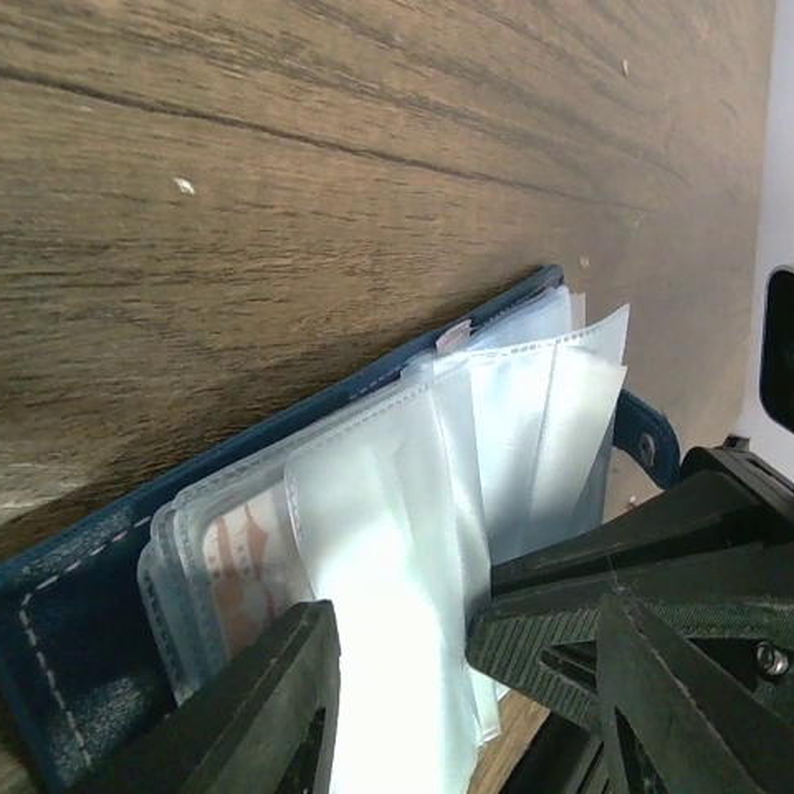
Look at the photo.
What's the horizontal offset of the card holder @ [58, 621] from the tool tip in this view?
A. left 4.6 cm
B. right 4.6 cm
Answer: A. left 4.6 cm
